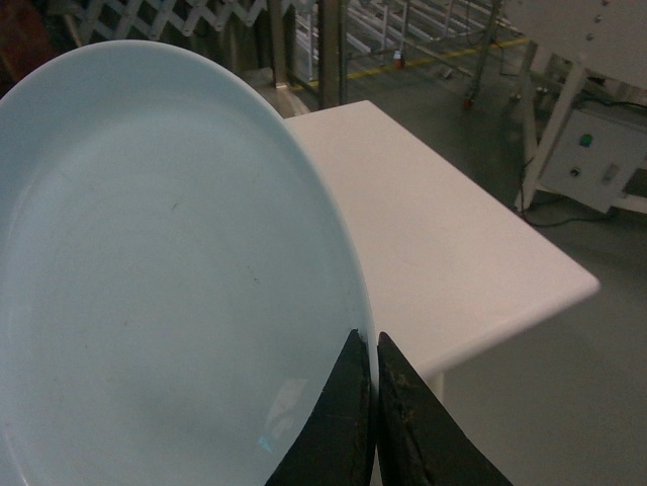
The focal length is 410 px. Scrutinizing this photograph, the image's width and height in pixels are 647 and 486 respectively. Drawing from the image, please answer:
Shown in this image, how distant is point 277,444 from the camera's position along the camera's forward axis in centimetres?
11.1

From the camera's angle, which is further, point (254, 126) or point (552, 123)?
point (552, 123)

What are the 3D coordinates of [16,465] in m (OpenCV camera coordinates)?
(-0.107, 0.073, 0.139)

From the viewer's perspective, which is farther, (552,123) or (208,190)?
(552,123)

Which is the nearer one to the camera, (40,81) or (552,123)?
(40,81)

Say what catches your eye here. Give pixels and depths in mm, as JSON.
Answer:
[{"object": "blue tray", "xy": [153, 263], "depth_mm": 132}, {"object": "white machine", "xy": [586, 133], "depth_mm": 1337}]

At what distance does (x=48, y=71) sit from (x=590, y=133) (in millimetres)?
1569

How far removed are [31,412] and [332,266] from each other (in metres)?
0.126

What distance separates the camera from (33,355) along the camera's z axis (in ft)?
0.470

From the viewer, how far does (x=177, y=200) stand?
0.423 ft

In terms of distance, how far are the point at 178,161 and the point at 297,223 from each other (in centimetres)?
4.8

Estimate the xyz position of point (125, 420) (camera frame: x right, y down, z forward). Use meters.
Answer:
(-0.068, 0.056, 0.133)

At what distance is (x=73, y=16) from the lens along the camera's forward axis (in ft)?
4.067

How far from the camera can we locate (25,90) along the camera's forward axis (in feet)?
0.411

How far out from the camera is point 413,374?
0.267 feet

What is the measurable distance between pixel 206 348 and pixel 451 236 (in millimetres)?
406

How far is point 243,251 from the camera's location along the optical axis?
11.9cm

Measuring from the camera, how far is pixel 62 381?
0.141 metres
